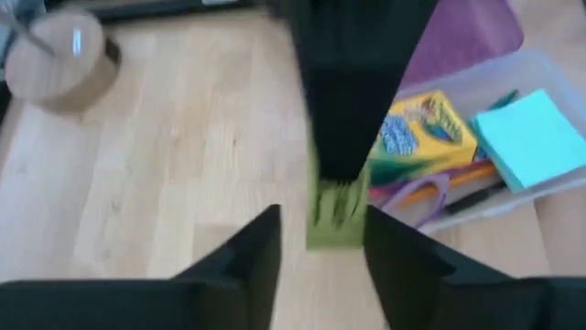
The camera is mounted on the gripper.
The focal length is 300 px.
**How far from the tips of my gripper is the yellow-green crayon box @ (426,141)?
a. 18.6 cm
b. 30.7 cm
c. 11.3 cm**
a.

